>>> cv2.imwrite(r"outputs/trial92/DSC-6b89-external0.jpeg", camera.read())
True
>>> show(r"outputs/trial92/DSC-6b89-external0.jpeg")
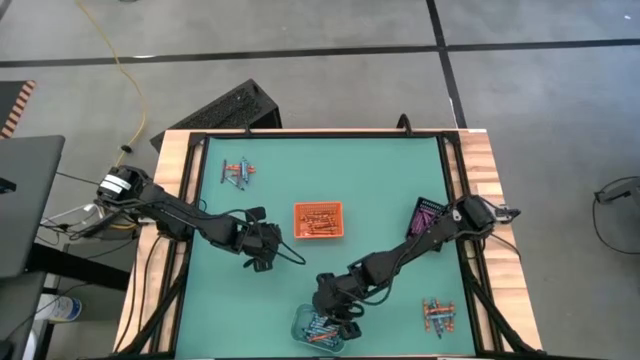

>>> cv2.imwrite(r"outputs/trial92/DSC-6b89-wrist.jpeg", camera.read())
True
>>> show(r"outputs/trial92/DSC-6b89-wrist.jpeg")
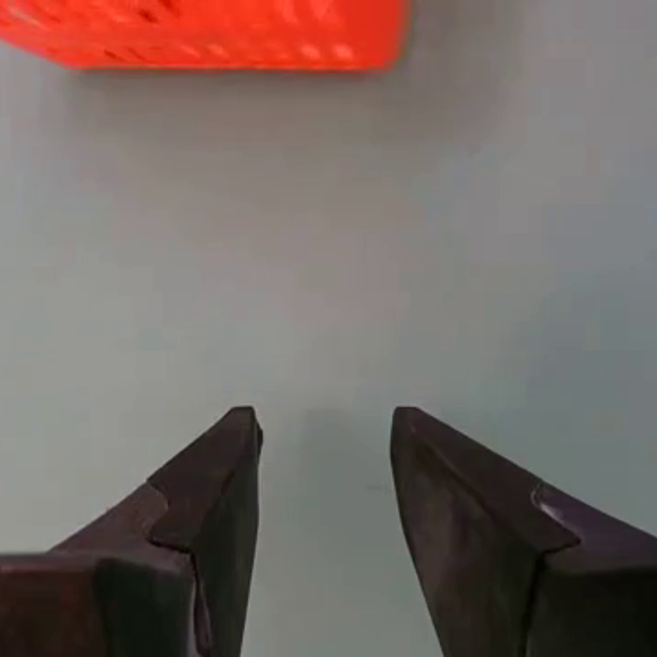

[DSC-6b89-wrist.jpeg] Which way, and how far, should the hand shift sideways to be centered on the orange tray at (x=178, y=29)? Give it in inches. Around 1.1 inches left.
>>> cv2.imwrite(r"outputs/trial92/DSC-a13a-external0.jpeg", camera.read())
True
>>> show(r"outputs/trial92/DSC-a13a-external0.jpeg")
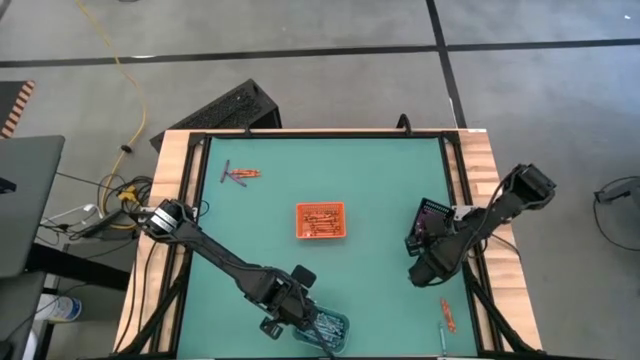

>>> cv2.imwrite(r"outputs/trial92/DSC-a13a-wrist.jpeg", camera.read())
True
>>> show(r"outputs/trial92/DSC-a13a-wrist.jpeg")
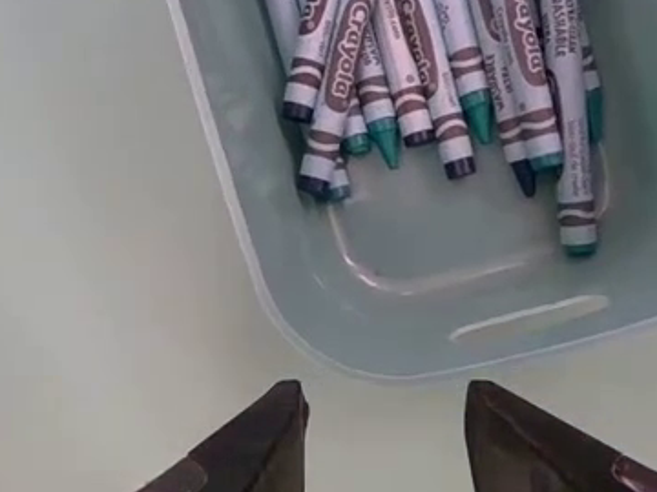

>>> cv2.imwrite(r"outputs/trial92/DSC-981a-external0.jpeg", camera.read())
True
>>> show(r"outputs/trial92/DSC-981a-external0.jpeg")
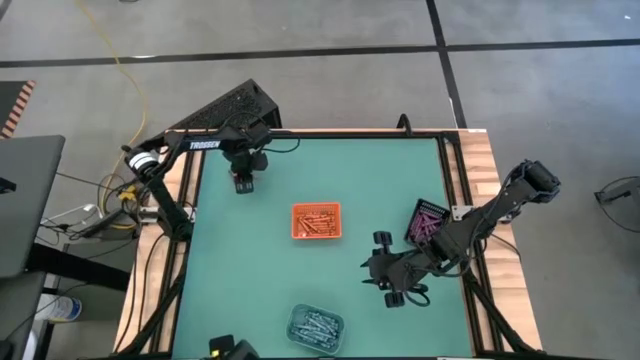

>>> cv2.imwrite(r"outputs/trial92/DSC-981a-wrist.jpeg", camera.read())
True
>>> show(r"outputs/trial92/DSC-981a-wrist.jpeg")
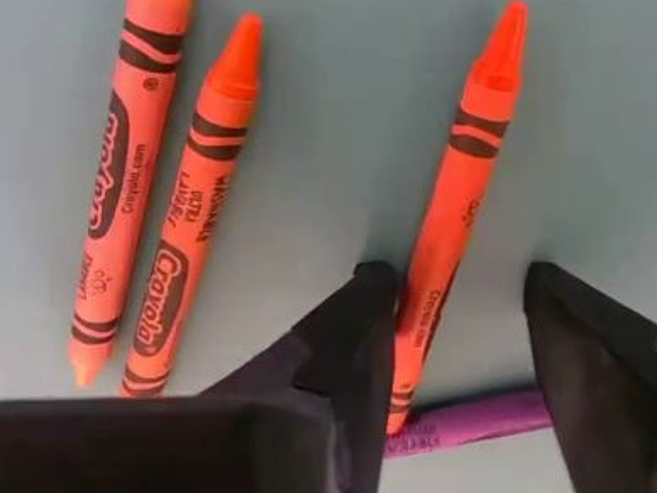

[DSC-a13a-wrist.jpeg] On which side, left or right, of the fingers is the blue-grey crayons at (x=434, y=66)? Right, judging by the image.
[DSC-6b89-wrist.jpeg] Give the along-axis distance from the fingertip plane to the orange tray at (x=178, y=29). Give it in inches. Approx. 1.2 inches.
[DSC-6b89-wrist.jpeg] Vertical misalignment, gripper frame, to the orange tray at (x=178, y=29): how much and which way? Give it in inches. Looks like 2.8 inches up.
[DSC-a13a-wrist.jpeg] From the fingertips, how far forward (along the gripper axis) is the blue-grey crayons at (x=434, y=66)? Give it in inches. I'd say 2.7 inches.
